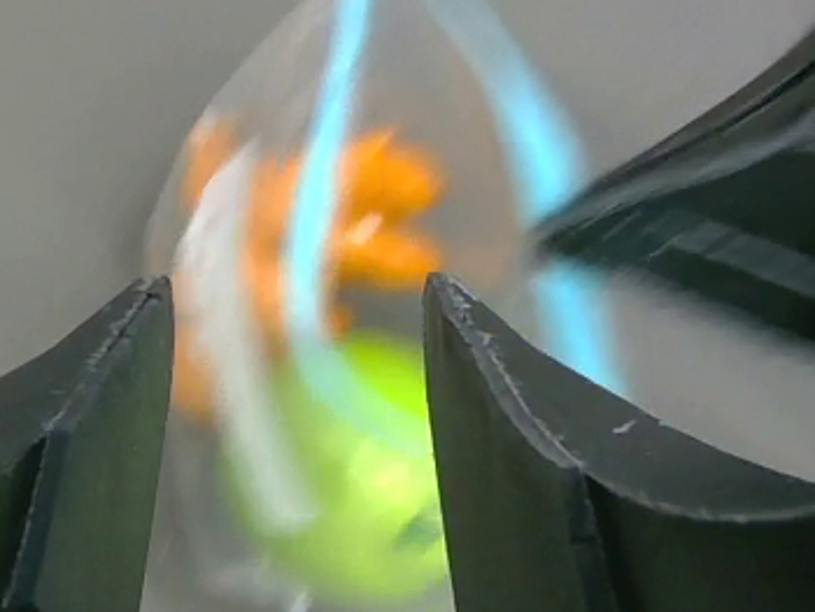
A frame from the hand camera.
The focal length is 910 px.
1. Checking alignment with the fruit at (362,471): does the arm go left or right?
Right.
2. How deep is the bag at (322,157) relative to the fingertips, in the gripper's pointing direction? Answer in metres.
0.084 meters.
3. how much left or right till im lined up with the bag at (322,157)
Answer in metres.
Right: 0.007 meters.
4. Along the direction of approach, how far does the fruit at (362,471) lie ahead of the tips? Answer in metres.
0.021 meters.
